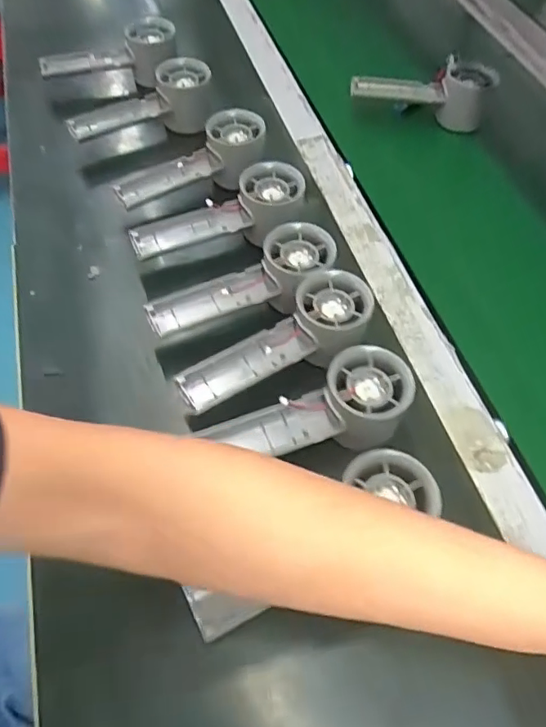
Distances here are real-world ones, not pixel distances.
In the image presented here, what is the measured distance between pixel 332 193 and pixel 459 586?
1.334 ft

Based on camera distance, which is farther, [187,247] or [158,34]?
[158,34]

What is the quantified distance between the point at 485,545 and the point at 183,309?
28.6 cm

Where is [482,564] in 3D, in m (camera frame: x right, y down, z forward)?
(0.094, 0.090, 0.244)

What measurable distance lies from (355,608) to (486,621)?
0.059m

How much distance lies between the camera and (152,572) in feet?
0.818

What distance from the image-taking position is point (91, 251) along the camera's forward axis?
19.38 inches

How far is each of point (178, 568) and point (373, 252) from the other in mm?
358

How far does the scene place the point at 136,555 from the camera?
244 mm

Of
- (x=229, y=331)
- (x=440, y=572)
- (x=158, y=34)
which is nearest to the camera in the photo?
(x=440, y=572)

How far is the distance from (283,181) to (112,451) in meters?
0.325

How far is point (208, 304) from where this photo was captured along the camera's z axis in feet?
1.449

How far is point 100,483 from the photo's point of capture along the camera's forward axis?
23.5 cm

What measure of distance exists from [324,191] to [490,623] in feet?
1.374

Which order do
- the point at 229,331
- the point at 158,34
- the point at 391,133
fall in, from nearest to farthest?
1. the point at 229,331
2. the point at 158,34
3. the point at 391,133

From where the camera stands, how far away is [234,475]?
0.796ft

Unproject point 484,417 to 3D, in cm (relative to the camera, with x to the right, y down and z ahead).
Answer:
(16.0, 4.1, 41.3)

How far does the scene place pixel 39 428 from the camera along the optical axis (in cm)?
23.7

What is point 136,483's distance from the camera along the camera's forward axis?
236mm

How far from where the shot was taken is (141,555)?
24.4 cm

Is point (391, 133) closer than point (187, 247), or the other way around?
point (187, 247)

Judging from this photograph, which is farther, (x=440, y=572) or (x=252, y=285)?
(x=252, y=285)

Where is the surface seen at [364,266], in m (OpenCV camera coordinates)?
(0.086, -0.091, 0.513)
